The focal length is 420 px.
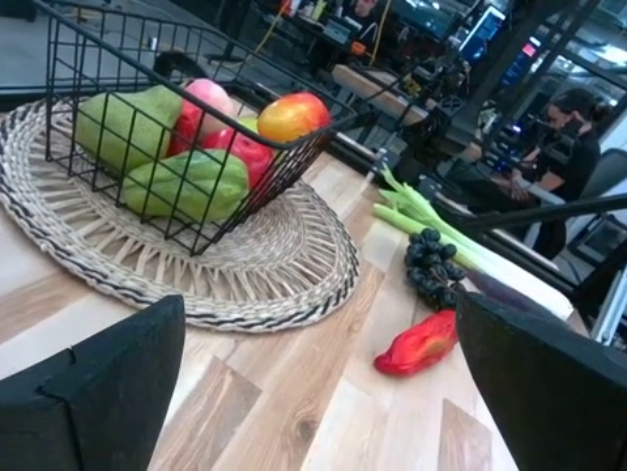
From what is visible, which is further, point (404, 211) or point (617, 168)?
point (617, 168)

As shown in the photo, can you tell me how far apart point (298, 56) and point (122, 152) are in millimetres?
3618

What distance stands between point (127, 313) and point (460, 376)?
30.5 cm

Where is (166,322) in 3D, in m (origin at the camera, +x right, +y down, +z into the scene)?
(-0.032, 0.019, 0.090)

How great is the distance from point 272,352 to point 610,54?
187.01 inches

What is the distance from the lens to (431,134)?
71.8 cm

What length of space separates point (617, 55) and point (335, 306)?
465.6 cm

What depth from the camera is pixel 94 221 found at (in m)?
0.31

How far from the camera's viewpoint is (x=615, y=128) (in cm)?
378.7

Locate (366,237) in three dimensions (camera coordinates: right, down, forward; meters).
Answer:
(0.067, 0.003, 0.557)

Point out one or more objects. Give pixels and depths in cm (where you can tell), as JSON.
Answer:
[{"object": "dark wire basket", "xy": [69, 66]}, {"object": "dark grapes", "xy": [433, 262], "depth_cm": 49.4}]

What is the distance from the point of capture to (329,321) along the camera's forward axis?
374 millimetres

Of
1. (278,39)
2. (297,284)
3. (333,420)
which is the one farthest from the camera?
(278,39)

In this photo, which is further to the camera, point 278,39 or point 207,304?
point 278,39

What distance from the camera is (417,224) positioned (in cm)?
63.6

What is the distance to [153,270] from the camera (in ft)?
1.01

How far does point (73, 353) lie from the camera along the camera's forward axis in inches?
2.77

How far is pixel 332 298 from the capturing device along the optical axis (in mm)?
391
